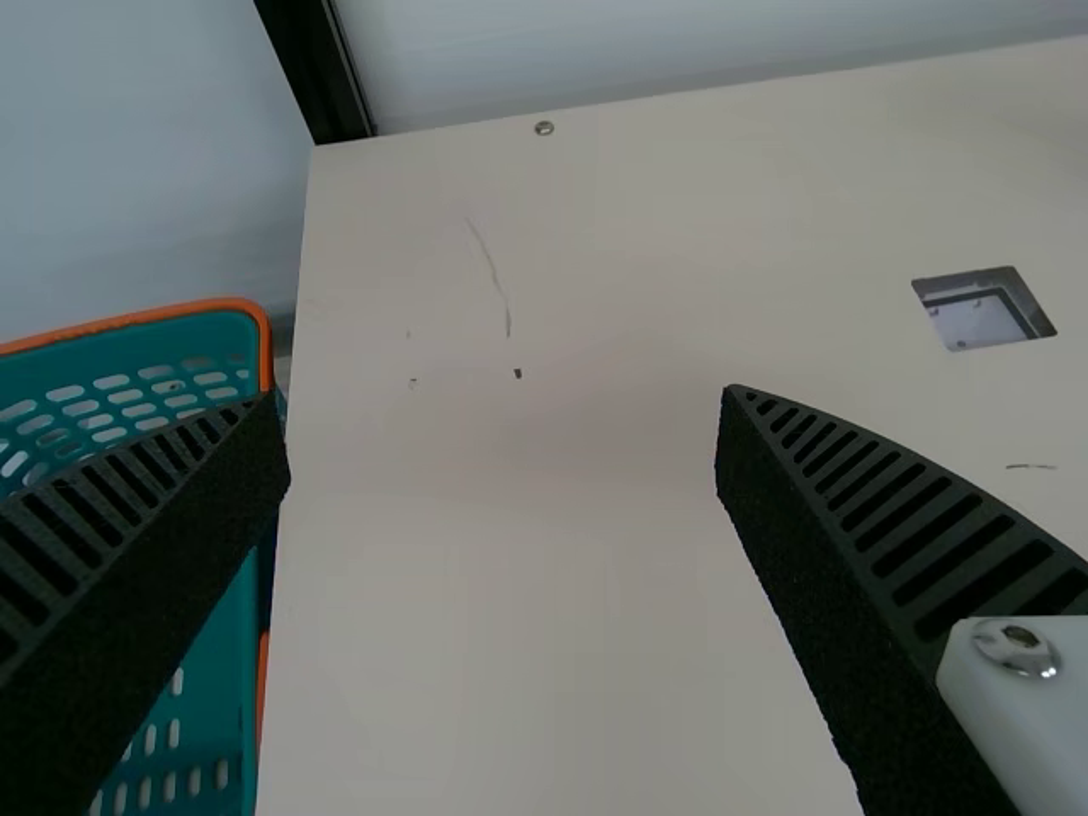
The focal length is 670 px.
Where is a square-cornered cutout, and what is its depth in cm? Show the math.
Location: (988, 306)
Edge pixels: (930, 316), (1036, 299)
Span in pixels = √((1036 − 930)² + (316 − 299)²) = 107 px
Physical span ≈ 6.0 cm
Distance from the camera = focal length × physical span ÷ span in pixels = 670 × 6.0 ÷ 107 = 37.6 cm
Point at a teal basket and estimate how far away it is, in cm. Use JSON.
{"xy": [80, 395], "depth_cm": 49.5}
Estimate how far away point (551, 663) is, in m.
0.288
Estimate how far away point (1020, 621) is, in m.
0.061
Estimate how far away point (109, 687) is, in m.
0.077
